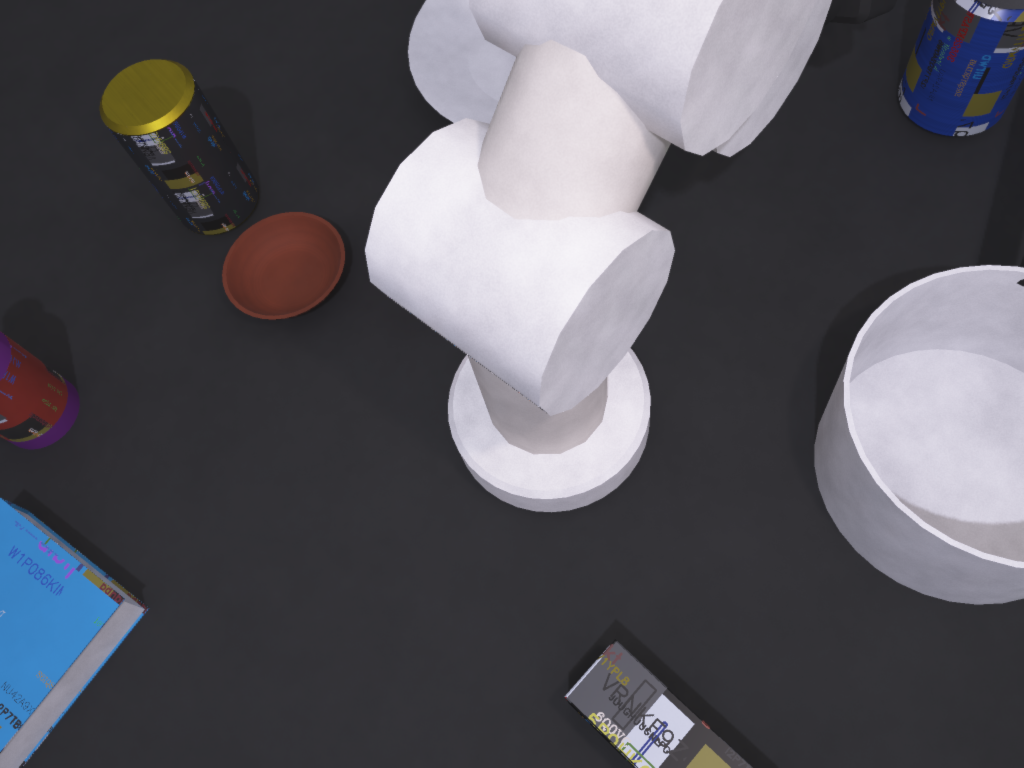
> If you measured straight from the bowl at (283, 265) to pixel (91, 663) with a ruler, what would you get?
Best guess: 29.8 cm.
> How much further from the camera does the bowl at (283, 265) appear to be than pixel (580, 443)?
The gap is 12.3 cm.
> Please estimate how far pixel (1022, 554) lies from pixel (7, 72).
That's roughly 88.4 cm.
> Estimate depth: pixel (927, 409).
Looks like 54.8 cm.
